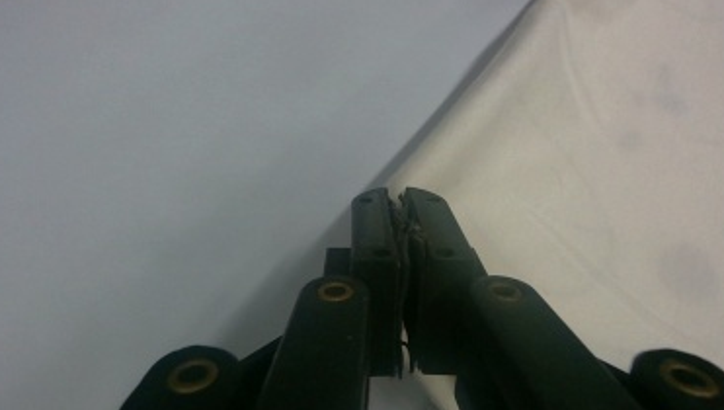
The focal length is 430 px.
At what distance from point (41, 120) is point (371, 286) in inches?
6.26

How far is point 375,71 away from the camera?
18.2 cm

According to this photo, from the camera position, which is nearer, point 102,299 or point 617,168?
point 102,299

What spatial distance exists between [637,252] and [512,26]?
0.116 m

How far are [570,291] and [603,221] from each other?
0.105ft

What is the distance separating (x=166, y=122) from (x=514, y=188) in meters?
0.135

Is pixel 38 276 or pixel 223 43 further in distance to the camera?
pixel 223 43

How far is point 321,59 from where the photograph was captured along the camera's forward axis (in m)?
0.184

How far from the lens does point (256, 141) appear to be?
6.39 inches

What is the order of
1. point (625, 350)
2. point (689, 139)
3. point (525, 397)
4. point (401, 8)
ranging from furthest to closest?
1. point (401, 8)
2. point (689, 139)
3. point (625, 350)
4. point (525, 397)

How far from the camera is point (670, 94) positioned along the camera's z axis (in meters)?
0.183

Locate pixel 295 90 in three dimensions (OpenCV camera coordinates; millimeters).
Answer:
(-27, -47, 175)

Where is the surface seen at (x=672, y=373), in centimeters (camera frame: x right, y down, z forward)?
(4.4, 2.4, 6.0)

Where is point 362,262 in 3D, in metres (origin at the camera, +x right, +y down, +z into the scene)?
(0.000, 0.011, 0.082)

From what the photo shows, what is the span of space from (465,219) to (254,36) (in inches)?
4.87

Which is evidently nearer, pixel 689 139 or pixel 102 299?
pixel 102 299

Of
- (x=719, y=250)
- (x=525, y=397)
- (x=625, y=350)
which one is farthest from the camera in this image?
(x=719, y=250)

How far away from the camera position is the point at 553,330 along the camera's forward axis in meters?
0.065

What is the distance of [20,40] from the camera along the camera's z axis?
18.3 centimetres

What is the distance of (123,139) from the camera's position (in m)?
0.161

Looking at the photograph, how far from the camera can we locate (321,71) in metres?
0.181

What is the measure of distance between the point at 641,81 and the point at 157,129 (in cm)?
20.4

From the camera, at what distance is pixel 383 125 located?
0.169 metres
